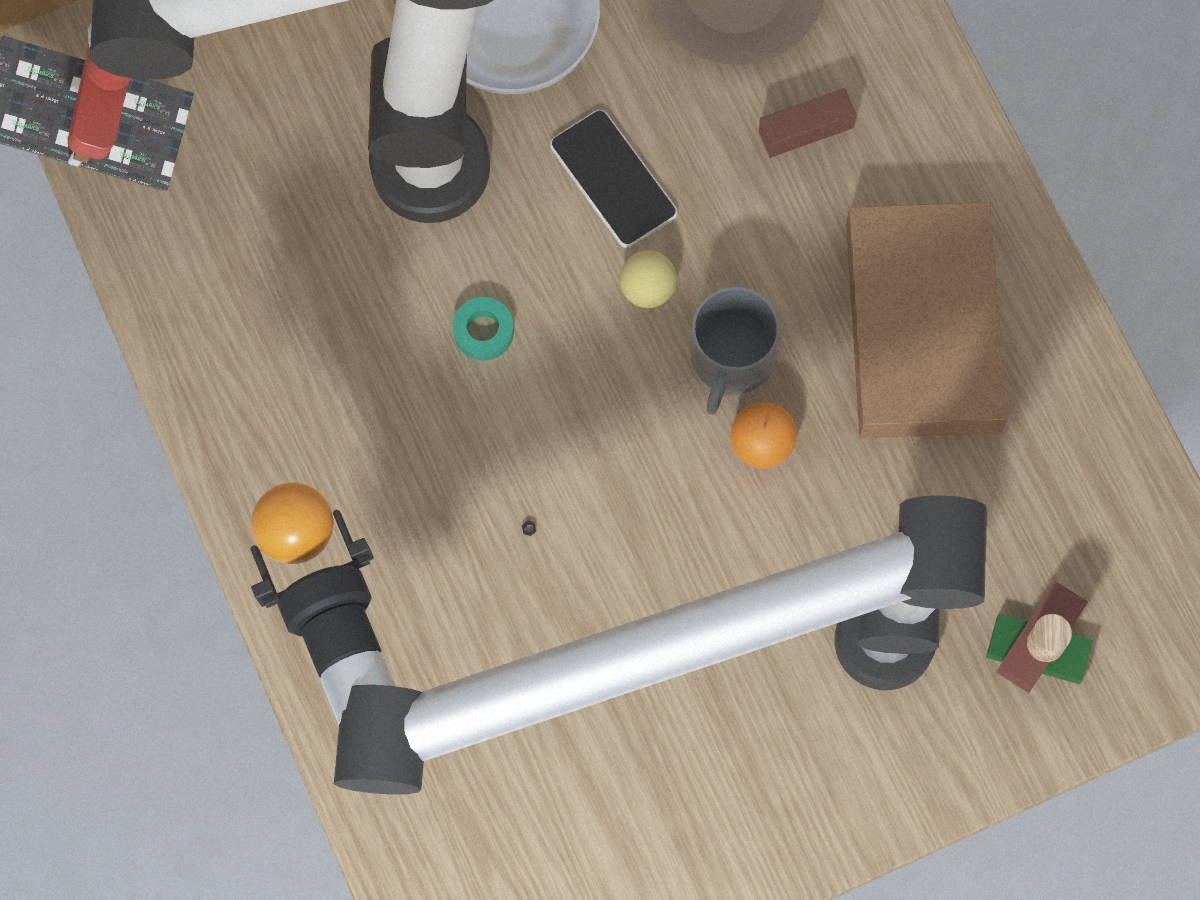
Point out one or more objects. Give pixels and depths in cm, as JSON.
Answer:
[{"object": "box", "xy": [925, 320], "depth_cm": 273.6}, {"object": "block", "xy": [807, 122], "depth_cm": 280.7}]

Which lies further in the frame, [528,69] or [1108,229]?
[1108,229]

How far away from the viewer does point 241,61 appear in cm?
287.6

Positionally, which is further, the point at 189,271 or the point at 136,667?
the point at 136,667

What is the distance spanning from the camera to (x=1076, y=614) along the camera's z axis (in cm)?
265.1

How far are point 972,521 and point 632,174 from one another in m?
0.659

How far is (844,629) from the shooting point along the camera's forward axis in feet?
8.741

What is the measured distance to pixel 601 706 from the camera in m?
2.683

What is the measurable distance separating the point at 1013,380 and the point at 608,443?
40.4 centimetres

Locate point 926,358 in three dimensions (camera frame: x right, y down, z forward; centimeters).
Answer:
(31.7, -8.9, 272.5)

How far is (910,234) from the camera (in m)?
2.761

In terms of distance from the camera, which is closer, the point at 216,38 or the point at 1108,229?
the point at 216,38

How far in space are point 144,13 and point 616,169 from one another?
571 mm

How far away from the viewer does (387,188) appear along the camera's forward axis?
9.177ft

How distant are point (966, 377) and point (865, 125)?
30.0 centimetres

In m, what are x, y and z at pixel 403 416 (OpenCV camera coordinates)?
(-0.194, -0.033, 2.767)

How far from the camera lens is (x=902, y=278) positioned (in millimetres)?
2748

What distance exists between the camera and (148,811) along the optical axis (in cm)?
361.8
